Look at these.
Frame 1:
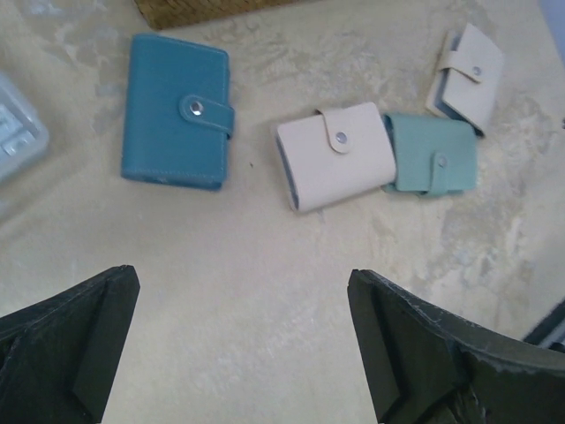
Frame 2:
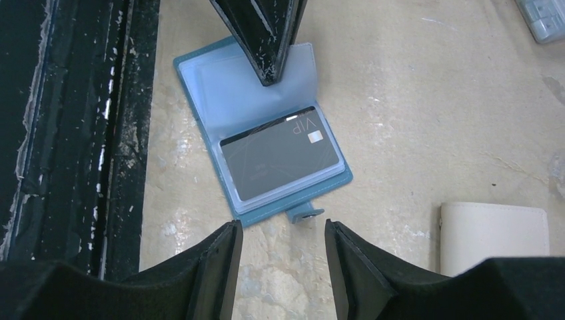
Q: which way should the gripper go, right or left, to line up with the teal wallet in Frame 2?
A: left
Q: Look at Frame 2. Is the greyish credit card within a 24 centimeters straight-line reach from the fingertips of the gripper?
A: Yes.
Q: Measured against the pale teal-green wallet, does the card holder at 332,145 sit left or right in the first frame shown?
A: left
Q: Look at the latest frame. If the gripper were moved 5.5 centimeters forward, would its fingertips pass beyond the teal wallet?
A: No.
